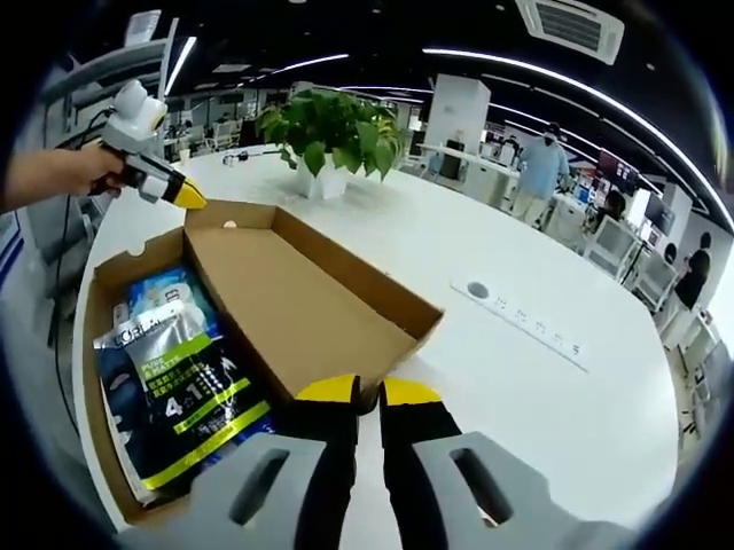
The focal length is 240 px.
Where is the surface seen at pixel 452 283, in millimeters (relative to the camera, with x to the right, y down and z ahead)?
(137, 21, 377)

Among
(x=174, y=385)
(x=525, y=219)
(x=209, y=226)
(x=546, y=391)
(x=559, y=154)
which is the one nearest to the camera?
(x=174, y=385)

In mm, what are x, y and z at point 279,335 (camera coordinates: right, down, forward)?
(-66, 48, 168)

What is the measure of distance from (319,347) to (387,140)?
1.693 feet

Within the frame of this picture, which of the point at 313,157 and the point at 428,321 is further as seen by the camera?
the point at 313,157

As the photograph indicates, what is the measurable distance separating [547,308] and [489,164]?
2.894m

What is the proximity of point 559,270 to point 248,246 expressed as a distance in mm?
684

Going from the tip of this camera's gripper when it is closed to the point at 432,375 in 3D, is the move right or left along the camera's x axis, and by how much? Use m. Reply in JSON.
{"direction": "right", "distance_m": 0.058}

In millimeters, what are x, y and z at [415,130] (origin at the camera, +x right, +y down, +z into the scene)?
(1145, -3390, 5045)

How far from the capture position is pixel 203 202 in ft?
0.834

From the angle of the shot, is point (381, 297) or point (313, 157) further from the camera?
point (313, 157)

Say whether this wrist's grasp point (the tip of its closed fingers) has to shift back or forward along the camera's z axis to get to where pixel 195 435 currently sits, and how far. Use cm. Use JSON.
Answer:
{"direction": "back", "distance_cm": 3.2}

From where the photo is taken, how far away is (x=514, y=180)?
269.2 cm

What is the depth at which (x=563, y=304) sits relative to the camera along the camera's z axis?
0.372m

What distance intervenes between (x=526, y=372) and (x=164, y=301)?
1.479 feet

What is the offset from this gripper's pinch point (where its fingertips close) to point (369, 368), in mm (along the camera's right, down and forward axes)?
(-10, 18, 44)

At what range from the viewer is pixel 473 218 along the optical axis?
663 millimetres

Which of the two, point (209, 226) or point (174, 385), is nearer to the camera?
point (174, 385)

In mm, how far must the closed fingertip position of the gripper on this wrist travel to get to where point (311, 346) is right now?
68

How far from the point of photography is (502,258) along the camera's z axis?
0.483 m

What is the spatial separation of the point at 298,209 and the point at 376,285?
366mm

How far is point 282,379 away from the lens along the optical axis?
131 mm

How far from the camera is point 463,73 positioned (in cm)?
371.6

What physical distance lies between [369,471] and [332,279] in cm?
21.3

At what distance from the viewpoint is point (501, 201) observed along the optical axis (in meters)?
2.880

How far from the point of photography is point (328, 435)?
0.062 meters

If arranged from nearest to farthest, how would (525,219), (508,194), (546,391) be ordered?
(546,391) < (525,219) < (508,194)
